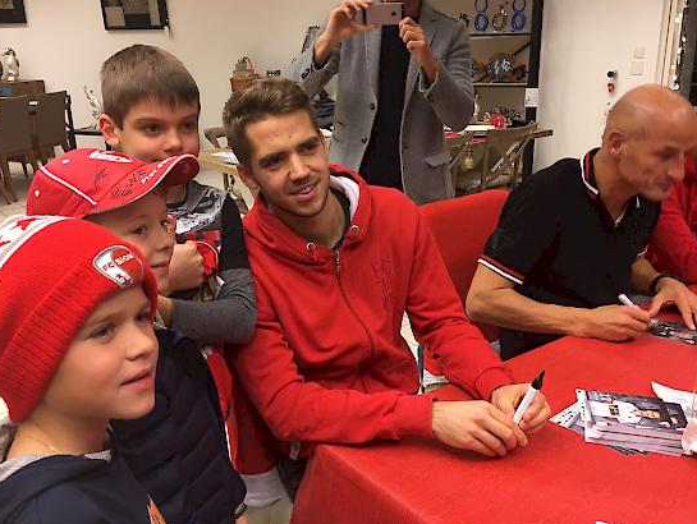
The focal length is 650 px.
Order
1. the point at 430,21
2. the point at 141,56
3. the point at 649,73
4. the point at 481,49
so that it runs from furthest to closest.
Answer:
the point at 481,49 > the point at 649,73 > the point at 430,21 > the point at 141,56

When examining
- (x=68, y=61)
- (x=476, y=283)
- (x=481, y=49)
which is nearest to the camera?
(x=476, y=283)

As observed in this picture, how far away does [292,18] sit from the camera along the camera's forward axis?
6.59m

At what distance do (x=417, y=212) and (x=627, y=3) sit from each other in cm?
435

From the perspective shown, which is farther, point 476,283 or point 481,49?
point 481,49

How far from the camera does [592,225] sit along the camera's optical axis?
1.73 metres

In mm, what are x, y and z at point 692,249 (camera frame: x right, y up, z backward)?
(1029, 36, -1938)

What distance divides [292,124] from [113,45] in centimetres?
735

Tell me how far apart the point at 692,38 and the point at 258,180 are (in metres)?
4.71

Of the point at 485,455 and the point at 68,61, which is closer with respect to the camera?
the point at 485,455

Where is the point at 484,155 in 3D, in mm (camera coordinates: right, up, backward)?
(951, 749, -4565)

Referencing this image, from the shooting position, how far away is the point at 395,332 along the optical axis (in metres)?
1.49

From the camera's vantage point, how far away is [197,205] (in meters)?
1.33

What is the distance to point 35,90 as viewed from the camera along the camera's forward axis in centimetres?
828

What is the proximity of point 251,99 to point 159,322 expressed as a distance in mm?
519

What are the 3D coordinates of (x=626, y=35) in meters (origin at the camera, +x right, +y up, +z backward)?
(2.15, 1.76, -5.02)

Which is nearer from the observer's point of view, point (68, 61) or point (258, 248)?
point (258, 248)

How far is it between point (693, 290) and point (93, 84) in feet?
25.7

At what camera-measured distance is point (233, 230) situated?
1.31 m

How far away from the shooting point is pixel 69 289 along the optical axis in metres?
0.79

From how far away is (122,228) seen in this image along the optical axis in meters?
1.06

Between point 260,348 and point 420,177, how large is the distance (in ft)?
4.97

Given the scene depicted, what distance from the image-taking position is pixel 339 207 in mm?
1469
